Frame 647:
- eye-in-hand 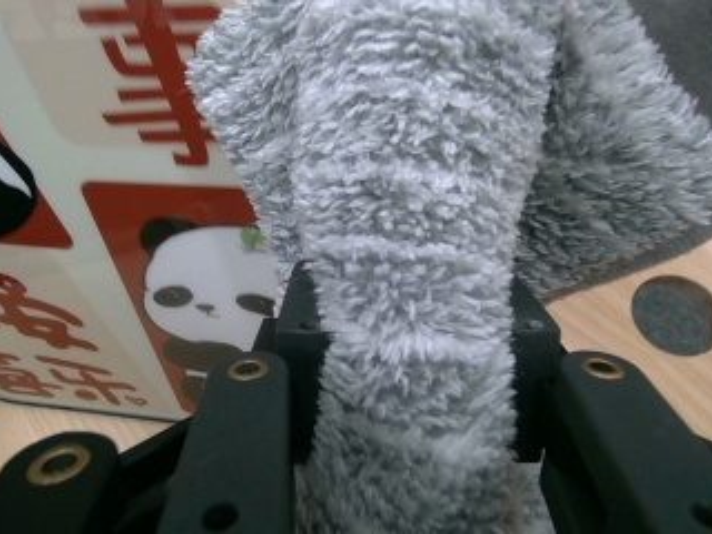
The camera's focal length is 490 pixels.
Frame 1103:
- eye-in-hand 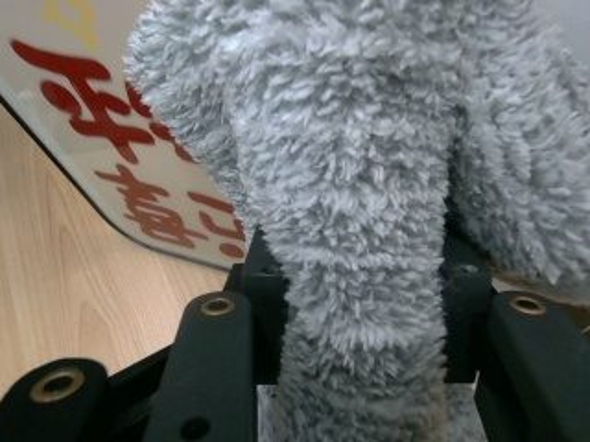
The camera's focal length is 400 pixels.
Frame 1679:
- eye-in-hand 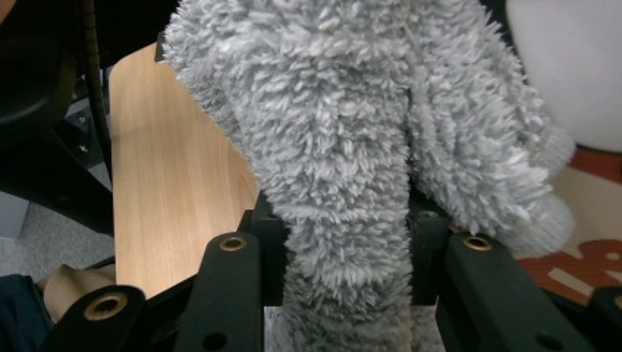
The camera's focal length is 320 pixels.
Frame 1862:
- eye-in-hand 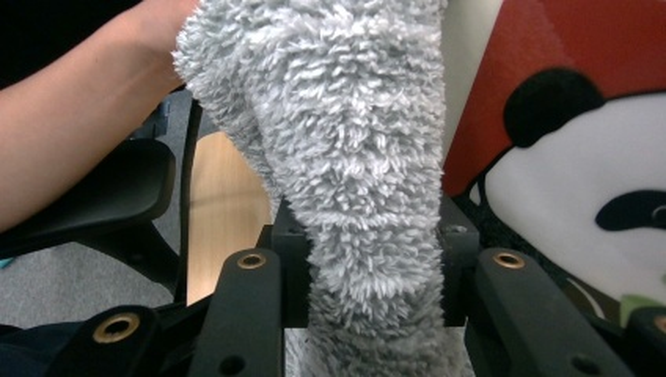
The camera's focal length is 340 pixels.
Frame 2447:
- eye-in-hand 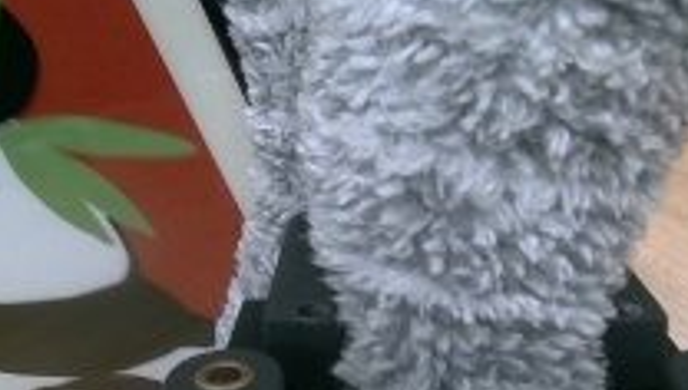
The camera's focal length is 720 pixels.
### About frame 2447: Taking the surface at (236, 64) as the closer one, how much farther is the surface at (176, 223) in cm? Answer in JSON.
{"answer_cm": 3.3}

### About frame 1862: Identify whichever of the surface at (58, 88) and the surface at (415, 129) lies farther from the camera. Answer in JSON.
{"answer": "surface at (58, 88)"}

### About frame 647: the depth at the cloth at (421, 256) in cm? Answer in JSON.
{"answer_cm": 7.2}

